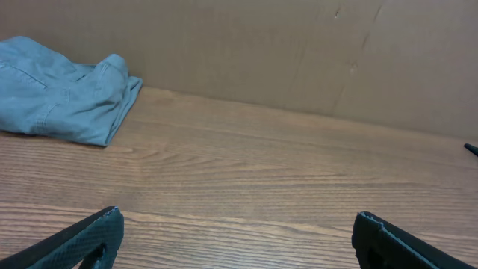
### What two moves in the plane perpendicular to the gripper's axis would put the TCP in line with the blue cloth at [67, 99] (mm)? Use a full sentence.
The sideways and vertical offset from the gripper's axis to the blue cloth at [67, 99] is 270 millimetres left and 44 millimetres down.

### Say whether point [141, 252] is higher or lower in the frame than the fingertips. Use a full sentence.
Point [141, 252] is lower in the frame.

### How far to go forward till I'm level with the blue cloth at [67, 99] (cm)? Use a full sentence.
Only counting the approach direction, the blue cloth at [67, 99] is forward of the fingertip plane by 29.1 centimetres.

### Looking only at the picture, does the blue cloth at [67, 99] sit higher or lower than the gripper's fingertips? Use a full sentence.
The blue cloth at [67, 99] is higher in the picture.

